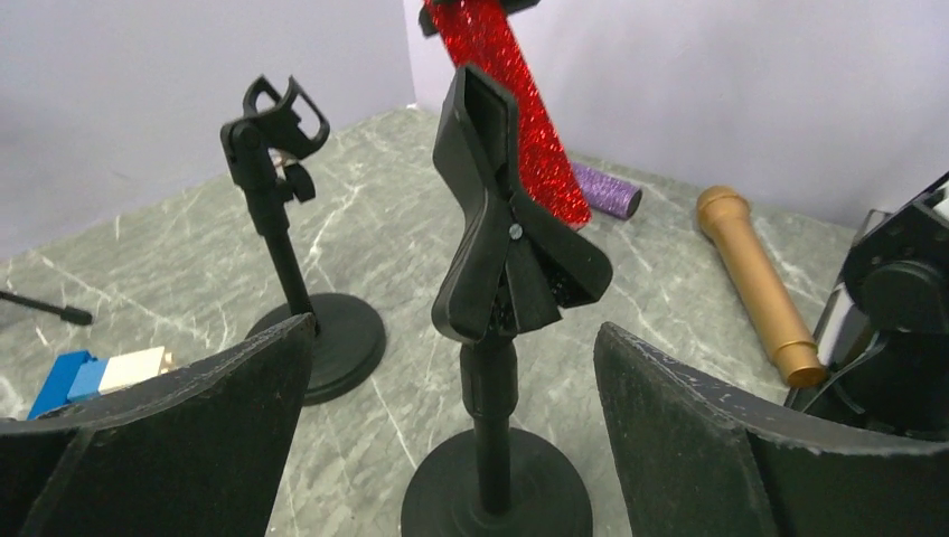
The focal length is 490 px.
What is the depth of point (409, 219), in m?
0.557
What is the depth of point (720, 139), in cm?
58.5
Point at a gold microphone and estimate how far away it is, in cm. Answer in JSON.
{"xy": [723, 212], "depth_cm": 46.4}
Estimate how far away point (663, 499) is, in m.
0.095
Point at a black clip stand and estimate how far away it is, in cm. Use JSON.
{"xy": [350, 330], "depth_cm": 39.0}
